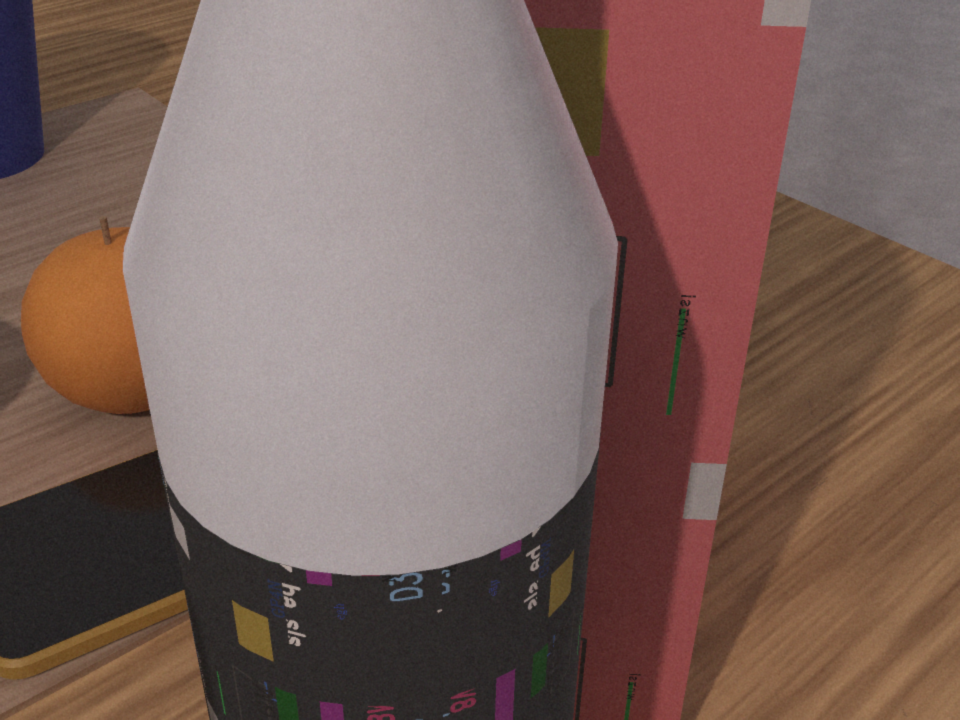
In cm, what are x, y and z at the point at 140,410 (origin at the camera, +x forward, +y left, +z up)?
(42.4, 12.4, -1.8)

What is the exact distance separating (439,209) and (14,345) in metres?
0.372

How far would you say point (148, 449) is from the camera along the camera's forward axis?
42.0 centimetres

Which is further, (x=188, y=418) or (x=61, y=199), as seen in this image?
(x=61, y=199)

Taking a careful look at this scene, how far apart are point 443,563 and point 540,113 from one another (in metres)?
0.067

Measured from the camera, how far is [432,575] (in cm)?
17.3

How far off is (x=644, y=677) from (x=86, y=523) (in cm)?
18.9

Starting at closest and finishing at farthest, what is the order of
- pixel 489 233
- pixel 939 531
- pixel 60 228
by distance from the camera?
pixel 489 233
pixel 939 531
pixel 60 228

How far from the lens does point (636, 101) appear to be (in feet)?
0.681

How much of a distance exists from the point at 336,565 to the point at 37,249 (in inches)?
16.30

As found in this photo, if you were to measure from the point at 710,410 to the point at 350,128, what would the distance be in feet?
0.423

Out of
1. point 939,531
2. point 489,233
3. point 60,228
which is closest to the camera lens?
point 489,233

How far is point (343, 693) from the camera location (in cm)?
18.8

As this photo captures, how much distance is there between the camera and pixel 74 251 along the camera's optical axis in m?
0.408

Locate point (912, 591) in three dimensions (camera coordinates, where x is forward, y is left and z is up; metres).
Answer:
(0.373, -0.139, -0.074)

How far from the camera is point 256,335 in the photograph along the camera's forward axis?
151 millimetres

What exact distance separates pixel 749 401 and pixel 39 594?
26.5cm

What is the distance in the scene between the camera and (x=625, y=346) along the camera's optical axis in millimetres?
239

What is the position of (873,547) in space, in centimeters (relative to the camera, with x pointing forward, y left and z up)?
(38.8, -13.2, -6.3)

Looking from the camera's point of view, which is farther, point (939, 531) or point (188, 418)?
point (939, 531)

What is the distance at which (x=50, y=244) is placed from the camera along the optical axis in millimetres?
537

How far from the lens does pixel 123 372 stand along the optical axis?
15.79 inches
